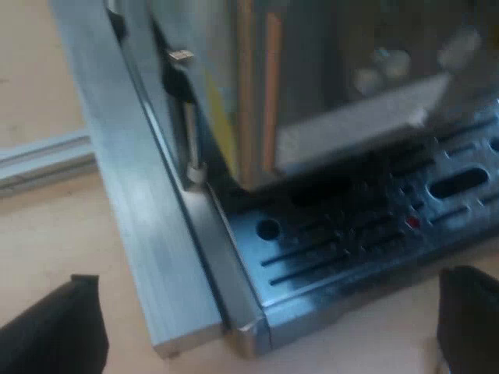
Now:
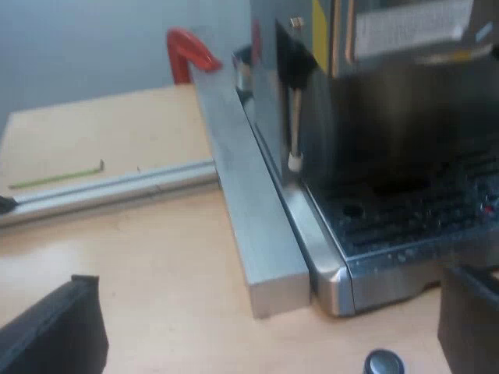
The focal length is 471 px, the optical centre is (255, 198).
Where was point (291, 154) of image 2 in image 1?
[192, 166]
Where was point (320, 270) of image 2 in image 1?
[233, 318]
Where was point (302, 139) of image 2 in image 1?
[206, 149]
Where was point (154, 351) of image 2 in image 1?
out of view
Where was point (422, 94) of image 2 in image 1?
hidden
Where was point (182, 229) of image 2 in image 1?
[62, 234]
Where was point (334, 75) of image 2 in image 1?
[247, 189]
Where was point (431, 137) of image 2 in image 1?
hidden
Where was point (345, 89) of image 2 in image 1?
hidden
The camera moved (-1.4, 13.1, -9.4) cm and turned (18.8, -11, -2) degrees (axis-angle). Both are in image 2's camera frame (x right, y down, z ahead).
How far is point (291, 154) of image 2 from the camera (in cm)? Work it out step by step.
In image 1: (192, 166)
Lens distortion: small
Corrected for the turn = (192, 166) rotated by (-18.8, 11, 2) degrees = (281, 323)
Disparity in y = 323 - 154 = 169 px
Pixels from centre = 323 - 198 = 125 px
Depth = (focal length · move down - pixels from centre · move ahead) / disparity = (471 · 13.1 - 125 · (-9.4)) / 169 = (6170.1 - (-1175)) / 169 = 7345.1 / 169 = 43.5 cm
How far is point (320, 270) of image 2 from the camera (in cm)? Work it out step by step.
In image 1: (233, 318)
Lens distortion: small
Corrected for the turn = (233, 318) rotated by (-18.8, 11, 2) degrees = (321, 508)
Disparity in y = 508 - 270 = 238 px
Pixels from centre = 508 - 198 = 310 px
Depth = (focal length · move down - pixels from centre · move ahead) / disparity = (471 · 13.1 - 310 · (-9.4)) / 238 = (6170.1 - (-2914)) / 238 = 9084.1 / 238 = 38.2 cm
